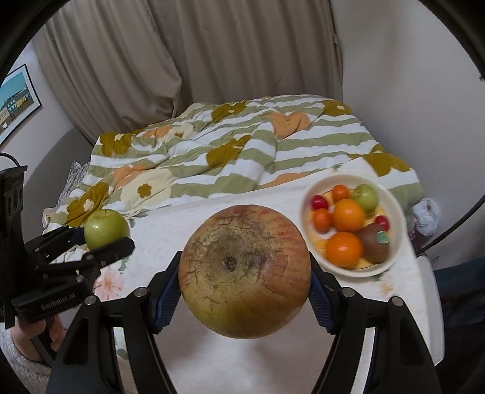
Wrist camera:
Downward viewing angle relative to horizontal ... 48°
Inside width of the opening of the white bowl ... 7.4 inches
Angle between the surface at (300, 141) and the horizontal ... 4°
